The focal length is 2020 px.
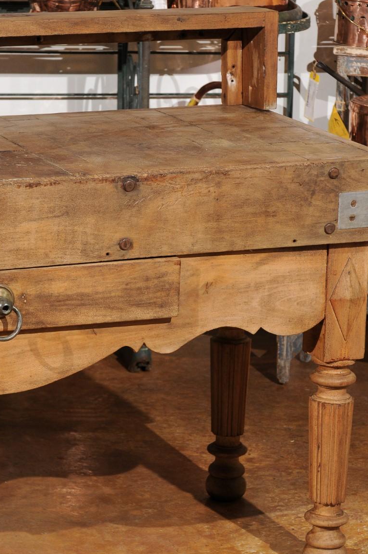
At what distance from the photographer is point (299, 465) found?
529 cm

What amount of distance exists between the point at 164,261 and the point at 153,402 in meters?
2.36

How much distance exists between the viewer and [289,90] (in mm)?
6648

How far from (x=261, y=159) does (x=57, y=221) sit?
0.48 meters

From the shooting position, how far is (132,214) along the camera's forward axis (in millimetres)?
3623

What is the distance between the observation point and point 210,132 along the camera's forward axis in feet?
13.8

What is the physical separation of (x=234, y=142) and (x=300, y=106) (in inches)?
124

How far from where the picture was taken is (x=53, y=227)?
3537mm

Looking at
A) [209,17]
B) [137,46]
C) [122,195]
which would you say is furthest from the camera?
[137,46]

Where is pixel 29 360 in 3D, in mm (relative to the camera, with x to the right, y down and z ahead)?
(-282, 154, 3697)

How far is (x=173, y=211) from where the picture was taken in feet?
12.0

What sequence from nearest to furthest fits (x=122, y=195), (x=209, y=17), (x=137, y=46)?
(x=122, y=195) < (x=209, y=17) < (x=137, y=46)

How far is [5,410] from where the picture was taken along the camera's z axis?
19.5 feet

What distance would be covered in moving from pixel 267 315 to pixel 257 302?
5cm

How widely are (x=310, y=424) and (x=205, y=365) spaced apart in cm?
239

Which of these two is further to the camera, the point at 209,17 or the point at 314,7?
the point at 314,7

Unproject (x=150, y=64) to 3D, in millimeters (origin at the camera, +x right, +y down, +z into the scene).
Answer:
(-115, -730, 6919)

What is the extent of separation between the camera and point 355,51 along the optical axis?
623 cm

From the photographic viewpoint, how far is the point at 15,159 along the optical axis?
3.73 m

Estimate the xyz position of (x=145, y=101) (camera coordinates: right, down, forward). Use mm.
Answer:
(-120, -548, 6296)

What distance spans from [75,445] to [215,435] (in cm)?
60

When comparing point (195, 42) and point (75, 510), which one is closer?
point (75, 510)

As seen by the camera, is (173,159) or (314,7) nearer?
(173,159)
